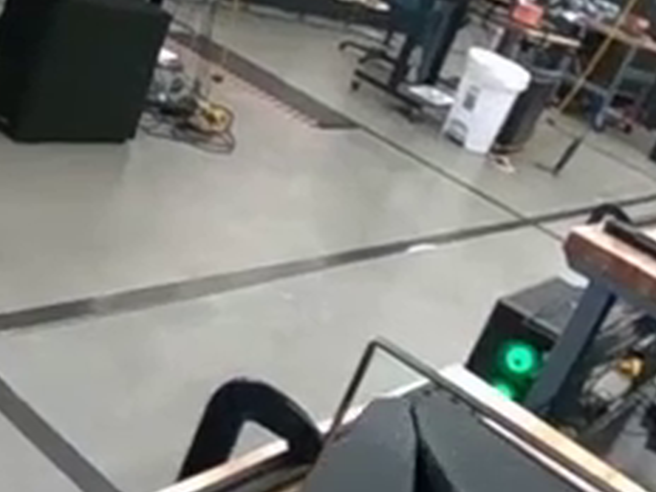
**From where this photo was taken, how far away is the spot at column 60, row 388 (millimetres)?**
That's 2129 mm.

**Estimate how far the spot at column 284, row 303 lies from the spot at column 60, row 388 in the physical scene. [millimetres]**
Just about 980 mm.

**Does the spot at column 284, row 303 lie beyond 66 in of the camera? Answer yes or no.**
Yes

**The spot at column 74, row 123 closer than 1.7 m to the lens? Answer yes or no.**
No

